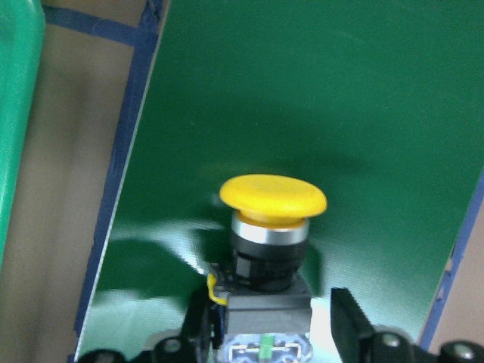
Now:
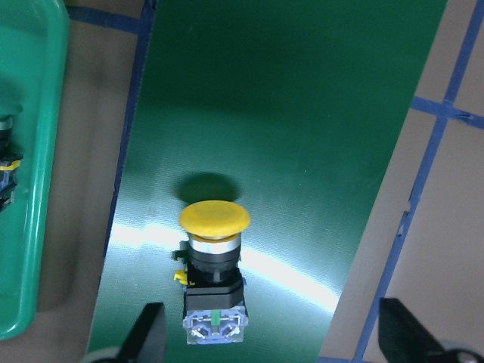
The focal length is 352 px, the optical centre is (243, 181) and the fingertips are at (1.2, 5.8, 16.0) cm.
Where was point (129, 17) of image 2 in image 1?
[124, 25]
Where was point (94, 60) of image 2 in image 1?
[76, 75]
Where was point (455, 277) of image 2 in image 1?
out of view
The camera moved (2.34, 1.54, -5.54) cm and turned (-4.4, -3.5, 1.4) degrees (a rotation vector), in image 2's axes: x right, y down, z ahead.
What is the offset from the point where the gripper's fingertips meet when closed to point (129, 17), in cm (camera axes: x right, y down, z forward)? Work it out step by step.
Same point in image 1: (124, 25)
Lens distortion: small
With the camera's turn undone = (124, 25) rotated by (4.4, 3.5, -1.4) degrees = (139, -2)
Shift in y = -2 - 17 = -19 px
Pixels from centre = -2 - 181 = -183 px
Depth = (focal length * move down - pixels from centre * move ahead) / shift = (352 * 1.54 - (-183) * (-5.54)) / (-19) = (542.08 - 1013.82) / (-19) = -471.74 / (-19) = 24.8 cm
Right of the camera = (x - centre x) * depth / focal length = (129 - 243) * 24.8 / 352 = -8.0 cm
Down from the camera = (y - centre y) * depth / focal length = (17 - 181) * 24.8 / 352 = -11.6 cm
From the fingertips = (right, down, depth) - fingertips = (-8.0, -11.6, 24.8) - (1.2, 5.8, 16.0) = (-9.2, -17.4, 8.8) cm
Is that point where the fingertips would close? no
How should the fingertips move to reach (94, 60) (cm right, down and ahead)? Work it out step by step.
Same point in image 1: (76, 75)
Lens distortion: small
With the camera's turn undone = (76, 75) rotated by (4.4, 3.5, -1.4) degrees = (95, 52)
Shift in y = 52 - 60 = -8 px, too small to triangulate
Estimated depth ~ 24.1 cm
Right of the camera = (x - centre x) * depth / focal length = (94 - 243) * 24.1 / 352 = -10.2 cm
Down from the camera = (y - centre y) * depth / focal length = (60 - 181) * 24.1 / 352 = -8.3 cm
From the fingertips = (right, down, depth) - fingertips = (-10.2, -8.3, 24.1) - (1.2, 5.8, 16.0) = (-11.4, -14.1, 8.1) cm
Is that point where the fingertips would close? no
